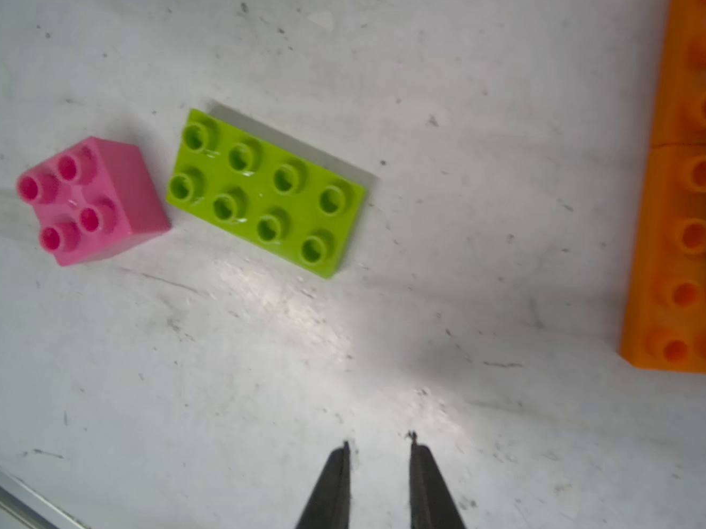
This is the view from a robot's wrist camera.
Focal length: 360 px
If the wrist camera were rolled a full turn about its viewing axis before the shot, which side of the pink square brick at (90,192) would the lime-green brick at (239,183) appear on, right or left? right
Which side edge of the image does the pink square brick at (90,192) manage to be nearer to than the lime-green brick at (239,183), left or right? left
